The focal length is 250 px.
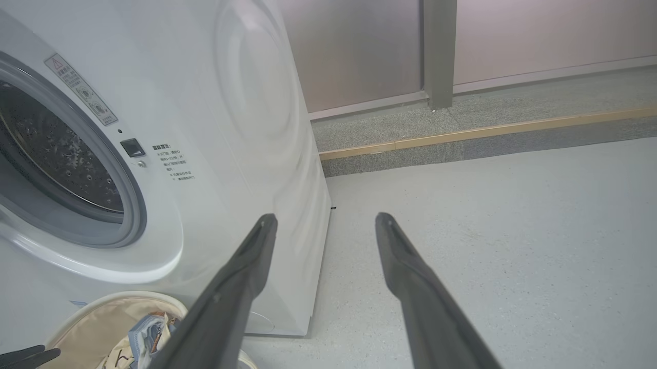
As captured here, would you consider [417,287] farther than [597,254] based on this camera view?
No

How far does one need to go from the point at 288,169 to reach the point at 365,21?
2.908 feet

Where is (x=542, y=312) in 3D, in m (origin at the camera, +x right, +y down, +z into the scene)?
(0.424, 0.255, 0.477)

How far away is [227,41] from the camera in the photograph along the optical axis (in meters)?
0.340

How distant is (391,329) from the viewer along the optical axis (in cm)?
51.8

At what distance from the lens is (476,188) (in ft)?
2.632

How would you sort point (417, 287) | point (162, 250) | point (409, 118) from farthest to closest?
point (409, 118)
point (162, 250)
point (417, 287)

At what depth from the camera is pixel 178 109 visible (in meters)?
0.251

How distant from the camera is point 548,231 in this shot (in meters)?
0.614

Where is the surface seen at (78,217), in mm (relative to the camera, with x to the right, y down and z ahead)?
(-471, 65, 464)

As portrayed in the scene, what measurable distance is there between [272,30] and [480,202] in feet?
2.361

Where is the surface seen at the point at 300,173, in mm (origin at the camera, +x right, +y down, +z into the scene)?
(-60, -20, 583)

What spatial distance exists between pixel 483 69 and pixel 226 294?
133.1cm

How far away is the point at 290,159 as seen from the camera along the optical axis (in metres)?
0.531

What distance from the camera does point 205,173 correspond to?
11.34 inches

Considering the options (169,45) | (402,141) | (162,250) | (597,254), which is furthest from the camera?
(402,141)

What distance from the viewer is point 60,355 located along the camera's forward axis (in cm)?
42.3

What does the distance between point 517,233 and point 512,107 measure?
0.566m

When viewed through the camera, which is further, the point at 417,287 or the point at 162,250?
the point at 162,250

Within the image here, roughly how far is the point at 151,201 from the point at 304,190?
31.5 cm

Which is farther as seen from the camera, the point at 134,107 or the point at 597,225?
the point at 597,225

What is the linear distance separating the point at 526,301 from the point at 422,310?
607 millimetres

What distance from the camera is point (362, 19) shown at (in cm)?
105.6
